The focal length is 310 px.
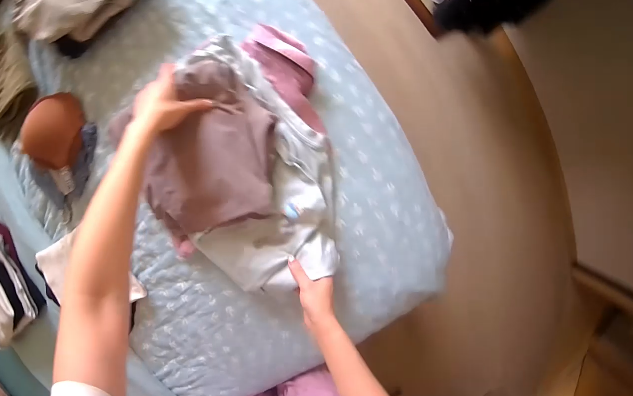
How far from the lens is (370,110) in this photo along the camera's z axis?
51.0 cm

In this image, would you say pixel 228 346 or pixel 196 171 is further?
pixel 228 346

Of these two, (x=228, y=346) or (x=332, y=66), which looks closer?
(x=332, y=66)

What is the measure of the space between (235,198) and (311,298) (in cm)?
18.5

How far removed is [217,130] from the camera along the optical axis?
436 millimetres

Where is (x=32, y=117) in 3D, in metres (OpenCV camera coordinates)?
(-0.498, -0.154, 0.363)

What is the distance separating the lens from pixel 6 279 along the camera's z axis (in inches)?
15.86

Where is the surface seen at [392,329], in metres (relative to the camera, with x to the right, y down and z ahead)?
(0.324, 0.521, 1.147)

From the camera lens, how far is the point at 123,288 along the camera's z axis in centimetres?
25.0

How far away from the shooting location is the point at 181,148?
1.425 feet

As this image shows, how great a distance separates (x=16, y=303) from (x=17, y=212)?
20.9cm

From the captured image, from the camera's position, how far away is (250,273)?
490mm

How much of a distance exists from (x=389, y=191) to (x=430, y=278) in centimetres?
20.9

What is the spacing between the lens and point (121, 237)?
0.263 m

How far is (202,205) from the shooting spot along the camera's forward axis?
0.445 metres

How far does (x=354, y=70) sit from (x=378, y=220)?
0.858 ft

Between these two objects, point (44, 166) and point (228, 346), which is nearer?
point (44, 166)

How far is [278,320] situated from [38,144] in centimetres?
55.6

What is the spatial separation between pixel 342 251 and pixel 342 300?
97mm

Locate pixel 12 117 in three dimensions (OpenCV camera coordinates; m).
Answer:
(-0.637, -0.187, 0.399)

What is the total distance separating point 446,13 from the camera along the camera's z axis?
36.19 inches
